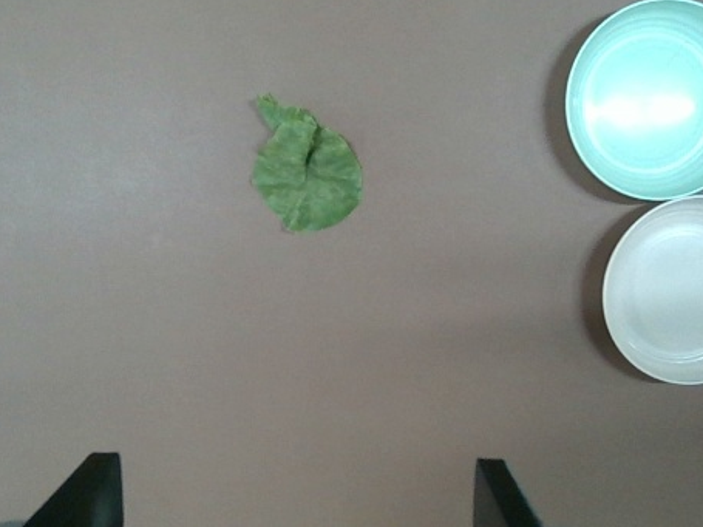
Let me know the depth of the lettuce at pixel (306,175). Roughly is fine.
Answer:
Approximately 61 cm.
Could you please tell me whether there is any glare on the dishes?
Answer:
Yes, on the upper one
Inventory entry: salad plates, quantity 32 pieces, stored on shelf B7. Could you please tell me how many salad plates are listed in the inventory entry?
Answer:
The entry lists 32 pieces.
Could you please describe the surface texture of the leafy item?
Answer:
It looks slightly wrinkled, with a fold or crease near its middle.
Less than 100 cm between the lens and pixel (379,402)? True or false?
Answer:
True
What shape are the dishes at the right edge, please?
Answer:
Round
